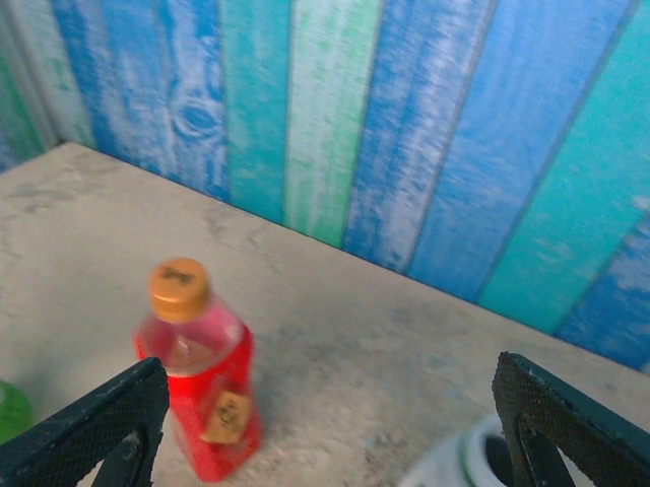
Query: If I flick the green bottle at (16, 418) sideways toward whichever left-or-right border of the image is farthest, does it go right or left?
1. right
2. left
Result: 1. right
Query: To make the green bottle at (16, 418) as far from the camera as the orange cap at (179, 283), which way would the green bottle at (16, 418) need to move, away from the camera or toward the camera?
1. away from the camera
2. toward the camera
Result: 2. toward the camera
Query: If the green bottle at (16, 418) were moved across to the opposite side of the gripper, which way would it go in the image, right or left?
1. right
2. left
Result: 1. right
